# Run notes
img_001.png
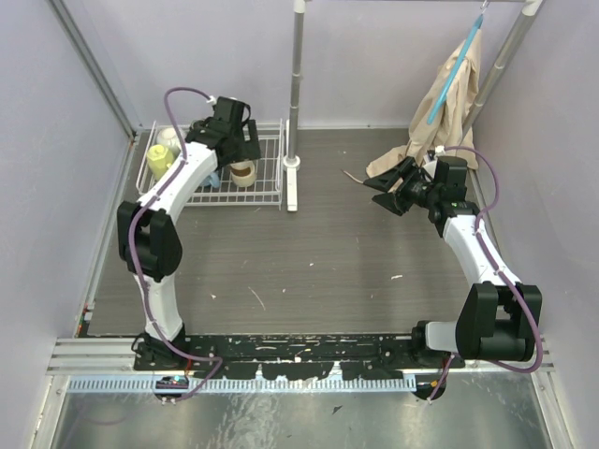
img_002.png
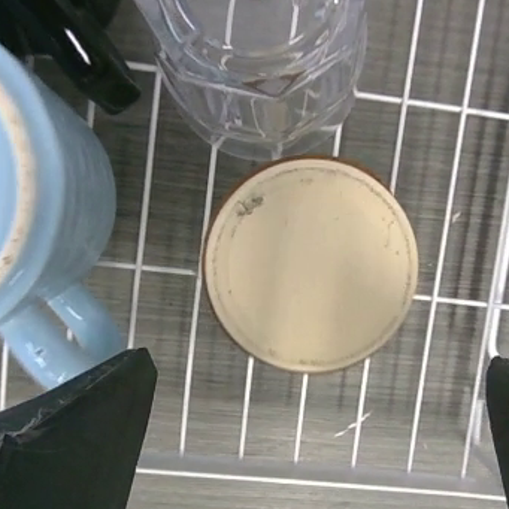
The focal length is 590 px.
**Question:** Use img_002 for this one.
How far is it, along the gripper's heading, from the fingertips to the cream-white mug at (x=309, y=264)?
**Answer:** The fingertips would come level with the cream-white mug at (x=309, y=264) after a forward move of 3.7 centimetres.

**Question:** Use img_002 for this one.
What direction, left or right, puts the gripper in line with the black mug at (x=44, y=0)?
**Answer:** For alignment with the black mug at (x=44, y=0), the direction of travel is left.

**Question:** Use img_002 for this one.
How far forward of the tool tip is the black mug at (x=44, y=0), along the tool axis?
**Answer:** Moving straight along its axis, the tool tip reaches the level of the black mug at (x=44, y=0) after 10.1 centimetres.

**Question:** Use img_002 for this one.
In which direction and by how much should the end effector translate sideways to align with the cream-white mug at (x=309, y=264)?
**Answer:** The arm's lateral step to align the jaws with the cream-white mug at (x=309, y=264) is 0.3 centimetres left.

